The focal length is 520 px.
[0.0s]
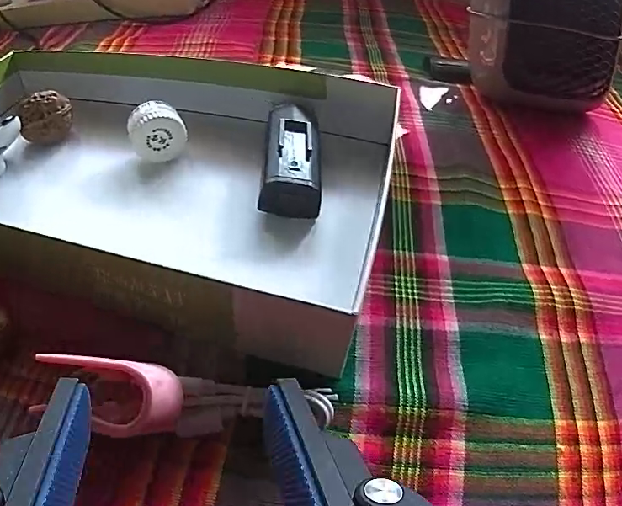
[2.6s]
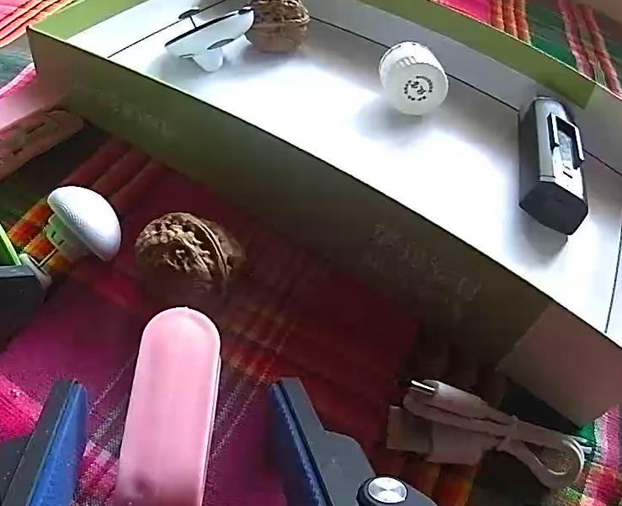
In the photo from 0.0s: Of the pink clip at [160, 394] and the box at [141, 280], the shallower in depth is the pink clip.
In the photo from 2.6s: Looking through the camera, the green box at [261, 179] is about 152 mm away.
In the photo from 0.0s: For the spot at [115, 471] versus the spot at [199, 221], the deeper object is the spot at [199, 221].
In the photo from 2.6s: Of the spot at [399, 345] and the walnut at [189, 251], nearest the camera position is the walnut at [189, 251].
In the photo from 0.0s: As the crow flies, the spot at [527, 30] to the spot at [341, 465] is 291 mm.
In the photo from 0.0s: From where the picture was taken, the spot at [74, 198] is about 226 mm away.
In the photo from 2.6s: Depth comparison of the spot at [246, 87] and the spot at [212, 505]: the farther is the spot at [246, 87].
